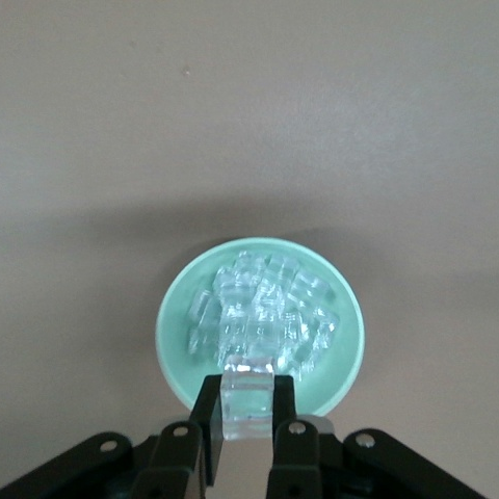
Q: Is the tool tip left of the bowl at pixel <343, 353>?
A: yes
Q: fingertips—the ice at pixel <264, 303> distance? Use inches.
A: 5.0 inches
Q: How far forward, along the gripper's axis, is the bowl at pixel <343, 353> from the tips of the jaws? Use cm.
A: 11.0 centimetres
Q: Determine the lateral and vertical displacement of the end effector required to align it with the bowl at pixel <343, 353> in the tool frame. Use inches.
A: right by 2.3 inches, down by 0.9 inches
